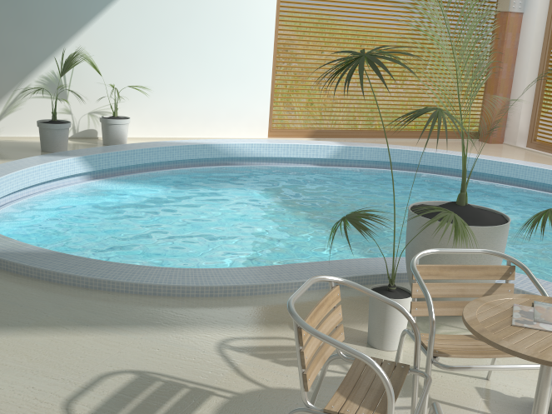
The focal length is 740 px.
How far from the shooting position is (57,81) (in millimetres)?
10123

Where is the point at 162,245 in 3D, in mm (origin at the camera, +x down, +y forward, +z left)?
(350, 6724, 1032)

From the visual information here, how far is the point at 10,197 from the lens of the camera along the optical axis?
7.86m

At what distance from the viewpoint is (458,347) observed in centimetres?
345

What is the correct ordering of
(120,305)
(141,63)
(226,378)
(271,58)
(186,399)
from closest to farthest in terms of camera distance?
(186,399) < (226,378) < (120,305) < (141,63) < (271,58)

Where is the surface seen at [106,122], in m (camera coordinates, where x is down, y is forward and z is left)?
(-1.12, 9.92, 2.26)

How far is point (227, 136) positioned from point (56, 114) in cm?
281

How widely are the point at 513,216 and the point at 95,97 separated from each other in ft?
19.1

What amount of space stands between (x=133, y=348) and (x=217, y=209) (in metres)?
4.18

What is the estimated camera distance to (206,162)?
10.5 m

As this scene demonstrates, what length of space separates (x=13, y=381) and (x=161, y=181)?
587 cm

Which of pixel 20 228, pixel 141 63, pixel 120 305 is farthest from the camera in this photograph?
pixel 141 63

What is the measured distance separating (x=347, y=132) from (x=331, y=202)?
3.63 meters

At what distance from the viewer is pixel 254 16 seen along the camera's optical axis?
10.9 metres

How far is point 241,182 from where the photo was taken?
959 centimetres

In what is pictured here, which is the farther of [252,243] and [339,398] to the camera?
[252,243]

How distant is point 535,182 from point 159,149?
207 inches

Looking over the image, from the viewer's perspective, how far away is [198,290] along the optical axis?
4814 mm

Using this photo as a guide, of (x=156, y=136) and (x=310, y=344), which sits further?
(x=156, y=136)

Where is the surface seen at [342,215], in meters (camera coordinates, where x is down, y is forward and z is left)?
(0.09, 8.25, -0.74)

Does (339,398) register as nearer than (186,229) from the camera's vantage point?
Yes

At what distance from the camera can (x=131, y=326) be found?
4297 millimetres

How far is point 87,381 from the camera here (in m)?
3.62
